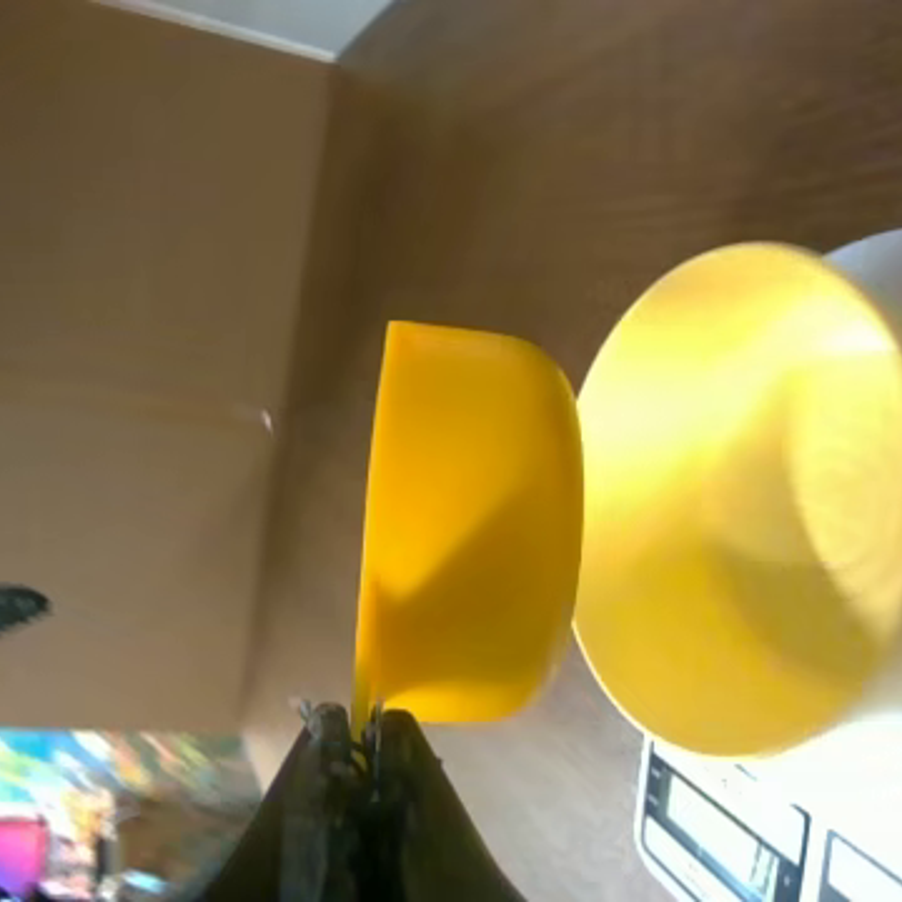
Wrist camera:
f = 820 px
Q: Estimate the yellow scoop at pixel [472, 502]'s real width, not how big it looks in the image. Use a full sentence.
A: The yellow scoop at pixel [472, 502] measures 3.1 cm across.
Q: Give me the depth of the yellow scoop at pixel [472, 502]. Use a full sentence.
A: The yellow scoop at pixel [472, 502] sits 11.5 cm from the camera.
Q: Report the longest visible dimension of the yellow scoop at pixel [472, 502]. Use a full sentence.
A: Physically, the yellow scoop at pixel [472, 502] is about 5.9 cm in length.
